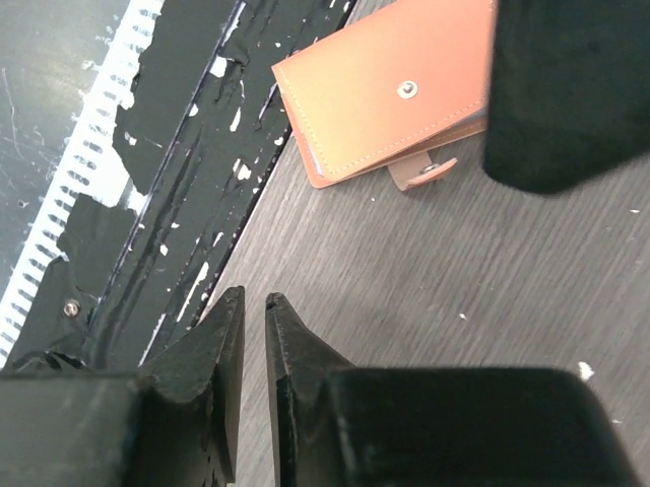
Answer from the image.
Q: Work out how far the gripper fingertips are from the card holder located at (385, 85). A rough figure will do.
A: I estimate 13 centimeters.
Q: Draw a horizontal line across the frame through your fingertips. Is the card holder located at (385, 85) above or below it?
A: The card holder located at (385, 85) appears above the fingertips in the frame.
